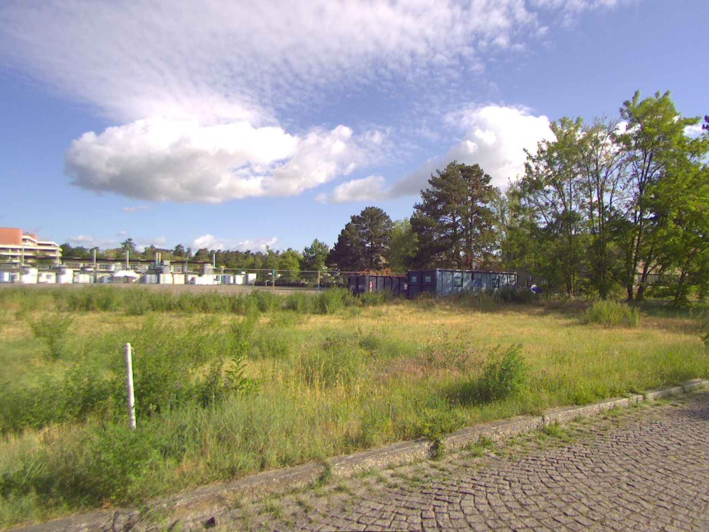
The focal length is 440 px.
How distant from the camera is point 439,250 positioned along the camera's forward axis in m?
59.3

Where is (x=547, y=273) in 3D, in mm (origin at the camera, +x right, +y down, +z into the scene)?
(9960, 371, 22149)

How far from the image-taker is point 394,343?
8808 millimetres

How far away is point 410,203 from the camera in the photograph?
6505cm

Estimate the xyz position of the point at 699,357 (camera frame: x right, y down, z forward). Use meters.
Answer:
(6.14, 1.57, 7.49)

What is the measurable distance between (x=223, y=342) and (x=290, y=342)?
1695 mm

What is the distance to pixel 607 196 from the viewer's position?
2348 centimetres

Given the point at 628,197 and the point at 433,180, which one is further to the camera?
the point at 433,180

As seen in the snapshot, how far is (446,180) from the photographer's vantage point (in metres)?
61.8

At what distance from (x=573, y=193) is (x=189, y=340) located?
2293 centimetres

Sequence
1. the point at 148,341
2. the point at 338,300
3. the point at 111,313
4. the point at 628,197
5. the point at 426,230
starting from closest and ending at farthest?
1. the point at 148,341
2. the point at 111,313
3. the point at 338,300
4. the point at 628,197
5. the point at 426,230

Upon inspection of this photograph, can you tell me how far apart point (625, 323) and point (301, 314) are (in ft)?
34.4

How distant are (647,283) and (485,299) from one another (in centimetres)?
820

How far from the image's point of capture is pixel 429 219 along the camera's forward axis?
198 feet

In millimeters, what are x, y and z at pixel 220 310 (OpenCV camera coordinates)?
(-3926, 1267, 12944)

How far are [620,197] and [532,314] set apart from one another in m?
13.3

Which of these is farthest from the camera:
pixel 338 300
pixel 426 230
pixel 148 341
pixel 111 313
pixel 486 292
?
pixel 426 230

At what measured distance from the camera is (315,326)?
1172 centimetres

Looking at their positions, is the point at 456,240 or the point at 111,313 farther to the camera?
the point at 456,240

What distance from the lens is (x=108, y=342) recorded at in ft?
26.0

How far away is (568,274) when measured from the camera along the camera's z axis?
24.4 m

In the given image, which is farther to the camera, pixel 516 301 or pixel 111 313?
pixel 516 301

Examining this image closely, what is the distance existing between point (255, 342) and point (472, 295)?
51.0 feet
